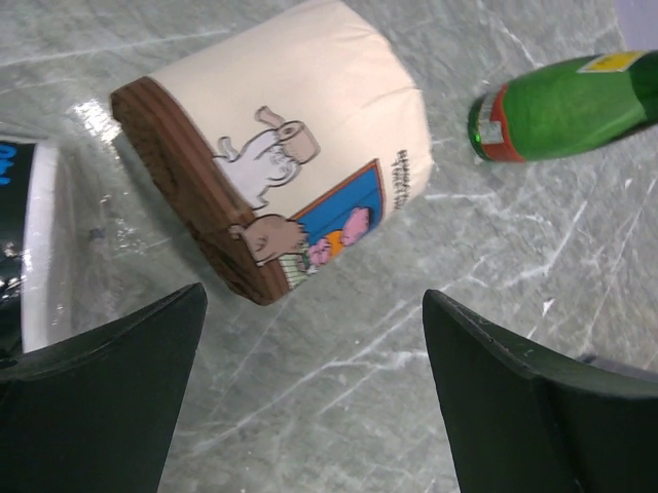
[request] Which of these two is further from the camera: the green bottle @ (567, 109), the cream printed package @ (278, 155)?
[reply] the green bottle
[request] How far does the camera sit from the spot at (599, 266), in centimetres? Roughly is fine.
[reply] 45 cm
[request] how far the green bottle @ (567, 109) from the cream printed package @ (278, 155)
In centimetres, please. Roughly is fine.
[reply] 22 cm
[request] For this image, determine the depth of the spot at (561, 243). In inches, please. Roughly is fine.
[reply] 16 in
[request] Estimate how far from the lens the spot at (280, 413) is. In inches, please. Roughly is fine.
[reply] 11 in
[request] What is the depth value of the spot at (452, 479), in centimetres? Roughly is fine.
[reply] 36 cm
